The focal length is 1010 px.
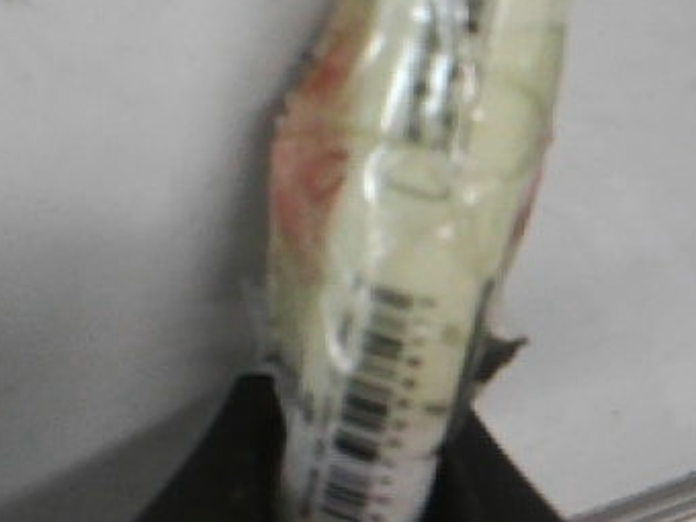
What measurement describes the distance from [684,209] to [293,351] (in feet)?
0.23

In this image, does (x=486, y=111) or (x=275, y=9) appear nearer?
(x=486, y=111)

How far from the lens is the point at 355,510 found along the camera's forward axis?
0.09 metres

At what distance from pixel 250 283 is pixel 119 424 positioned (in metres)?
0.03

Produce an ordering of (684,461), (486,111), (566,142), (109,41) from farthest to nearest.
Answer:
1. (684,461)
2. (566,142)
3. (109,41)
4. (486,111)

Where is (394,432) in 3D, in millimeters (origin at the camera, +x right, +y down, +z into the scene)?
(4, 14, 87)

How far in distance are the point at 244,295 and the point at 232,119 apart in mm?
23

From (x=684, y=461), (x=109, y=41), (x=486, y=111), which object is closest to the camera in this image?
(x=486, y=111)

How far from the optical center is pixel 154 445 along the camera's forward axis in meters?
0.13

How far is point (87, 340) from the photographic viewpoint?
0.12 metres

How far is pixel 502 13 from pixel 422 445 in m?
0.04

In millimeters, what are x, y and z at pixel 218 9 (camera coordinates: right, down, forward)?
(-13, -25, 99)

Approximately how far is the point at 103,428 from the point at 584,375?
0.222 ft

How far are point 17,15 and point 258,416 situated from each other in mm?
45

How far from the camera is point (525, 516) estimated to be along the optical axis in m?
0.09

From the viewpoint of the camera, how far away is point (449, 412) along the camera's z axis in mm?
89

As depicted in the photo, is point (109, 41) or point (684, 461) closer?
point (109, 41)

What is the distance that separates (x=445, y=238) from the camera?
78 mm

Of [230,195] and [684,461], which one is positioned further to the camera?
[684,461]

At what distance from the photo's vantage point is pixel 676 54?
4.70 inches

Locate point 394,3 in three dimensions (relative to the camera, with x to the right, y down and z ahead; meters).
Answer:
(0.003, -0.019, 0.073)

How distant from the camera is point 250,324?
120mm

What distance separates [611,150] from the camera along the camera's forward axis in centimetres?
12.5
